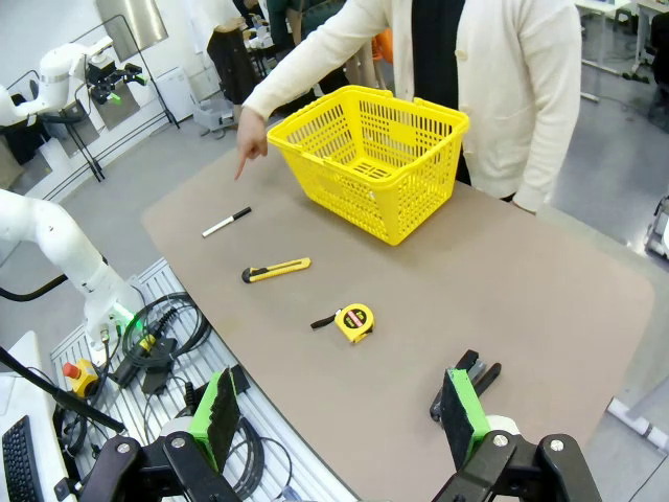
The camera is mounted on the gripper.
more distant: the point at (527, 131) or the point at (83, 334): The point at (83, 334).
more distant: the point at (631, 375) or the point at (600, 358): The point at (631, 375).
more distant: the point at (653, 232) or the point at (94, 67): The point at (653, 232).
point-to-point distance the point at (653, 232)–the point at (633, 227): 12.9 cm.
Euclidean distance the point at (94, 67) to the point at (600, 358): 124.7 cm.
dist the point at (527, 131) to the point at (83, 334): 130.8 cm.
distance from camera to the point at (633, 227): 164.5 cm.
